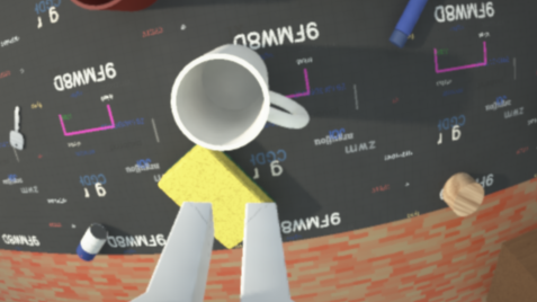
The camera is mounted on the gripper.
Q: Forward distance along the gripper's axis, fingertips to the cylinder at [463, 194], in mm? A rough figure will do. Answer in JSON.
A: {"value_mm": 179}
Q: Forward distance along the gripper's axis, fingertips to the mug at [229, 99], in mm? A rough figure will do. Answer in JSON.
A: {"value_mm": 217}
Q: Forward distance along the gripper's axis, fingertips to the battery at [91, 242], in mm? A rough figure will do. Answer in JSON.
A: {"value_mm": 184}
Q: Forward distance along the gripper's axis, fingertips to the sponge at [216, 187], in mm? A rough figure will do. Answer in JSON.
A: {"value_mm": 186}
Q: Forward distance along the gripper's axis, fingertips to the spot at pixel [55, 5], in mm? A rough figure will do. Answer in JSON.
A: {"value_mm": 233}
